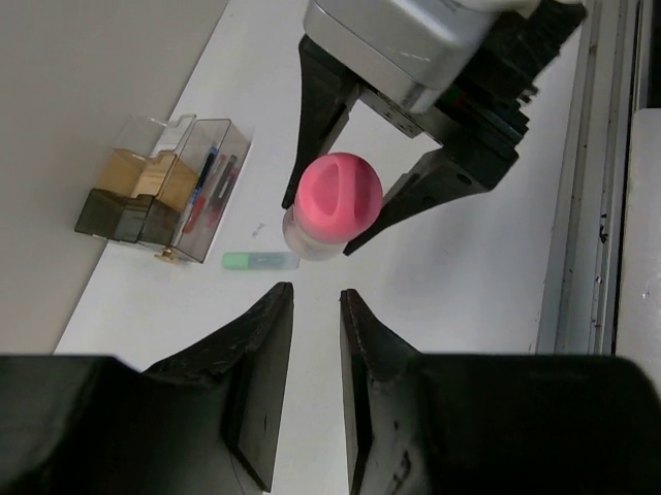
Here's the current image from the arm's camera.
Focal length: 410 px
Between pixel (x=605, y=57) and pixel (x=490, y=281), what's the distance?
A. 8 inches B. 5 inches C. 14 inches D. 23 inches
C
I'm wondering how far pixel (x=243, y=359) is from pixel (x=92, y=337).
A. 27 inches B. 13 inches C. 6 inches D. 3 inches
A
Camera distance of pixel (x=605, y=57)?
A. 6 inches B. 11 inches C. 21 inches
C
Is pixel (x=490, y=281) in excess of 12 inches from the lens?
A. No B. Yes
B
